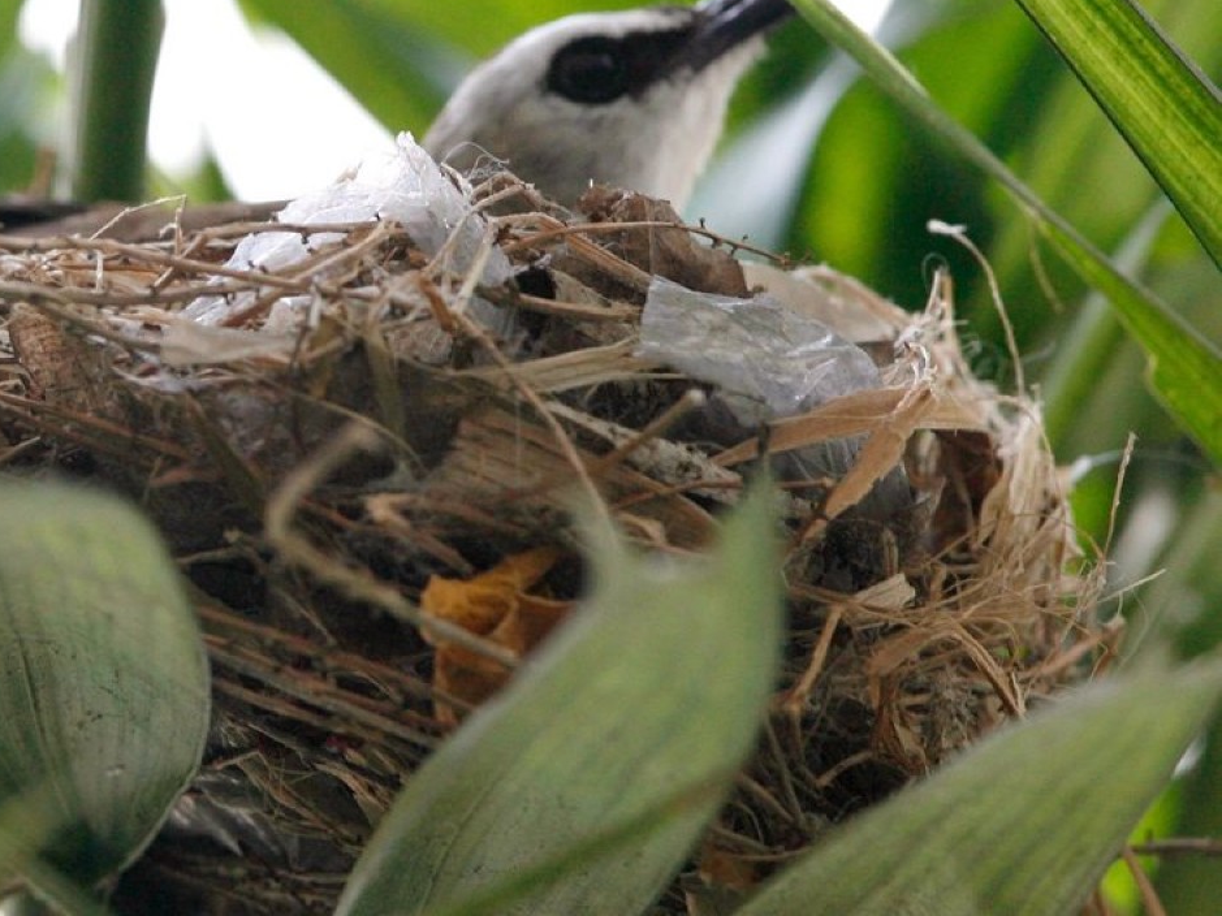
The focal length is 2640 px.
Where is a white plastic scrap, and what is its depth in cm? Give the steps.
Position in the image: (366, 202)
Opposite edges: (189, 307), (466, 202)
Size in the image = √((466 − 189)² + (307 − 202)²) = 296 px
Actual size ≈ 3.1 cm
Depth = focal length × actual size ÷ size in the image = 2640 × 3.1 ÷ 296 = 27.6 cm
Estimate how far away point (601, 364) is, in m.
0.26
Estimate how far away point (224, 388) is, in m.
0.25
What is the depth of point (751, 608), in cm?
20.1
